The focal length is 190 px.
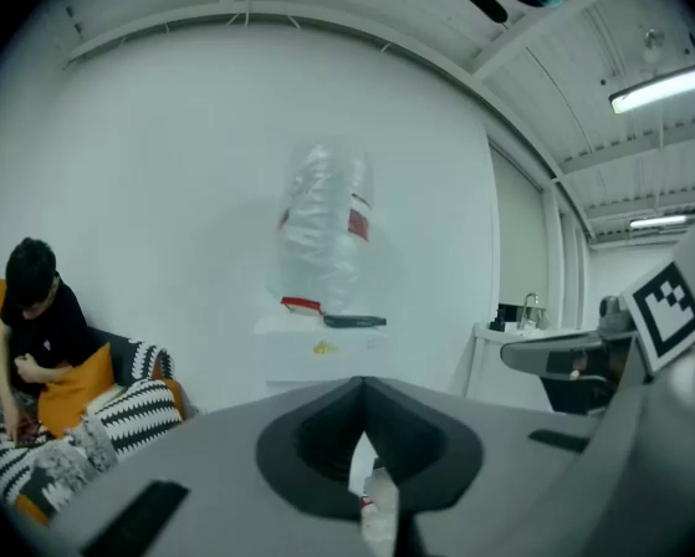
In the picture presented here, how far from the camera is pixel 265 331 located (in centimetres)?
33.6

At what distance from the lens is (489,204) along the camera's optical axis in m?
0.994

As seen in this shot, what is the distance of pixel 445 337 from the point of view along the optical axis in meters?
0.827

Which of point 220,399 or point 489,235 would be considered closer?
point 220,399

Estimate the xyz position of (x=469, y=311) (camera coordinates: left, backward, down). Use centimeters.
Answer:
(-65.7, -88.1, 17.7)

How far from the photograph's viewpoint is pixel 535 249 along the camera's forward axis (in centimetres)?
147.0

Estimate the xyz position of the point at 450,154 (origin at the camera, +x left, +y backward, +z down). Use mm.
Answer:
(-606, -919, -759)

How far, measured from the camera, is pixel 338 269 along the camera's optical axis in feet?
1.401

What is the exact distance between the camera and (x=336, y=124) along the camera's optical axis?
737 millimetres

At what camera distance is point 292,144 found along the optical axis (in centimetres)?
68.5

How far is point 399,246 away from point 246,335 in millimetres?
693

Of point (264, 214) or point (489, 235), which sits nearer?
point (264, 214)

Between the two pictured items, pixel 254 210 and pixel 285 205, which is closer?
pixel 285 205

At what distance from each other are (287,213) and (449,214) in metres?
0.827

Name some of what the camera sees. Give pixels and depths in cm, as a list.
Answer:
- dispenser (323,341): 36.3 cm

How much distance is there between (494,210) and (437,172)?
1.741 feet

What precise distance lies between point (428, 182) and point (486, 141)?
3.117 ft

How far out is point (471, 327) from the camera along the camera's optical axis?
2.894 feet
